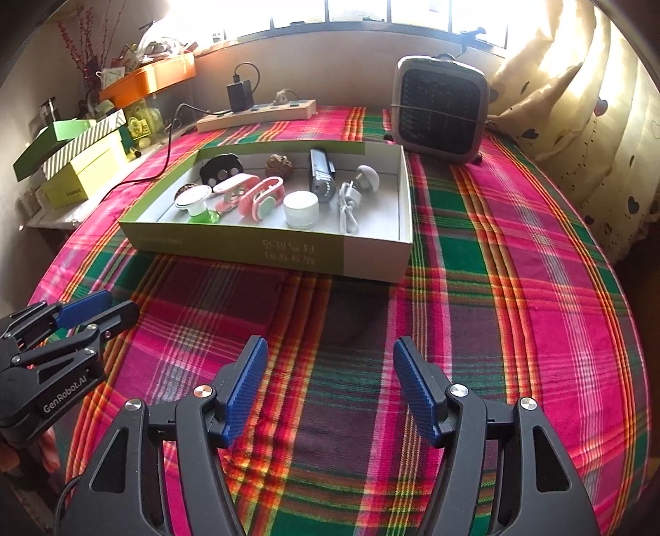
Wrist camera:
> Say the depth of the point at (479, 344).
13.0 centimeters
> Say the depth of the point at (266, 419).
11.1 centimeters
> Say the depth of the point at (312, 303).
15.5 centimeters
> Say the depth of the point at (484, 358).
12.4 centimeters
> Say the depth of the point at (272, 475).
9.2 centimeters
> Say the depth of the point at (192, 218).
19.4 centimeters
